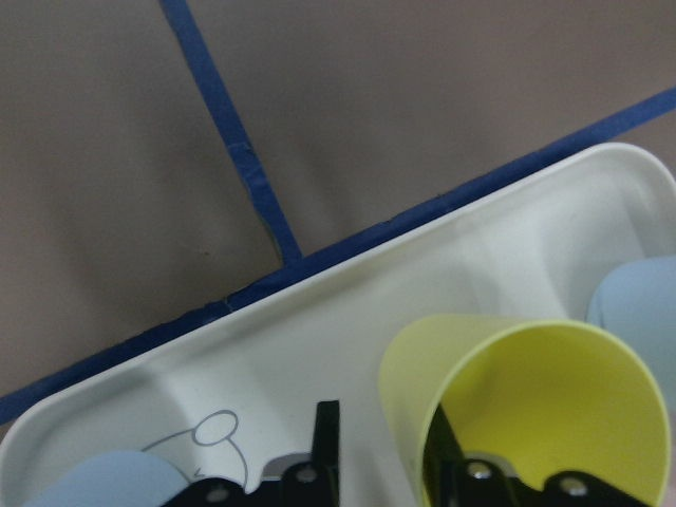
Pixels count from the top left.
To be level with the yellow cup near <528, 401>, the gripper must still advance 4 cm.
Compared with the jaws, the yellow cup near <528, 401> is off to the right.
